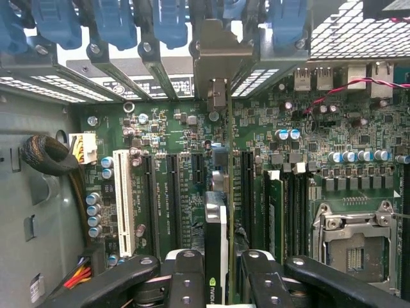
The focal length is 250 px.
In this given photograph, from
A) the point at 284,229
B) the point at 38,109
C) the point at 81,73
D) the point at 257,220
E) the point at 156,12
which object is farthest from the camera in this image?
the point at 257,220

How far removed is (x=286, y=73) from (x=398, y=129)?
5.94 inches

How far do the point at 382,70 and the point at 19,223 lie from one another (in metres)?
0.259

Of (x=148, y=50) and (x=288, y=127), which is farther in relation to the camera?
(x=288, y=127)

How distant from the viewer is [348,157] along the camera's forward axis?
0.212 metres

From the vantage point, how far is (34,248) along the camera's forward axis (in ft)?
0.509

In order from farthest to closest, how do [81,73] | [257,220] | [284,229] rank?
[257,220]
[284,229]
[81,73]

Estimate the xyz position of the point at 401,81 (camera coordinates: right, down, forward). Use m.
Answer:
(0.163, -0.063, 0.207)

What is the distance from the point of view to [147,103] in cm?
20.7

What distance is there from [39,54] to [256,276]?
4.61 inches

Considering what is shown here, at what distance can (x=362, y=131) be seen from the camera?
0.214 m

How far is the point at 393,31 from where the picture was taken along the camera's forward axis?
0.128 metres

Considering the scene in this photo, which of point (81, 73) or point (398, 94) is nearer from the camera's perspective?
point (81, 73)

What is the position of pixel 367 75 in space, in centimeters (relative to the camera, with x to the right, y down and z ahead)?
(12.1, -6.0, 18.5)

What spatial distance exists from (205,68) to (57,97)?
0.109 metres

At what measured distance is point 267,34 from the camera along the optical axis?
99mm

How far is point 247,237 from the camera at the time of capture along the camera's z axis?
0.703ft

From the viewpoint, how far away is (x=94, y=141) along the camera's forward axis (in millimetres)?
203

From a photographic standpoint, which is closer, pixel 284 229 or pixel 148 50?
pixel 148 50

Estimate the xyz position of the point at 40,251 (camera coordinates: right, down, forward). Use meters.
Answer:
(-0.106, 0.061, 0.161)

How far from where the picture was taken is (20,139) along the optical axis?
0.146 m

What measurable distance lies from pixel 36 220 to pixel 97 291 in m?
0.109

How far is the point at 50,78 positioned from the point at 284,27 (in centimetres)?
10.4
